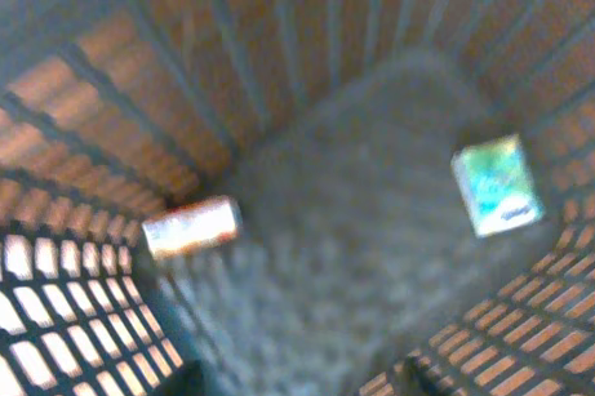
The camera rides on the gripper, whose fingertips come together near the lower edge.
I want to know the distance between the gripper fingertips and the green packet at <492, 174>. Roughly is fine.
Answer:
35 centimetres.
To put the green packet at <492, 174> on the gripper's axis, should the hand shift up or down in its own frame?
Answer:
Down.
